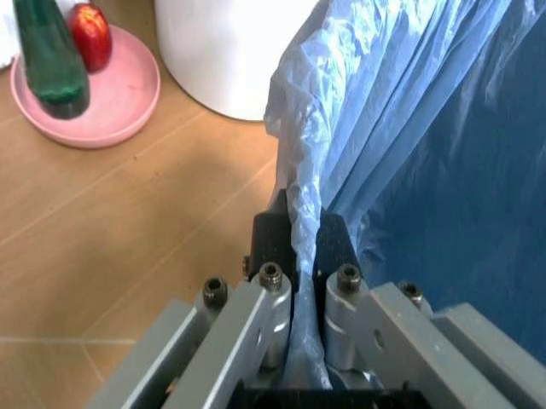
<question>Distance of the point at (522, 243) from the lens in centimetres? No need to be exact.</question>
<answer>20 cm</answer>
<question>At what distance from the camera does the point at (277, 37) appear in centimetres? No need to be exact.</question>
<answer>45 cm</answer>
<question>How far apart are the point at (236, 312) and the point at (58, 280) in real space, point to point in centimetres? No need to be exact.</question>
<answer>41 cm</answer>
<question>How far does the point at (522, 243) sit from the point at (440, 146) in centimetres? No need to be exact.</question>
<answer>7 cm</answer>
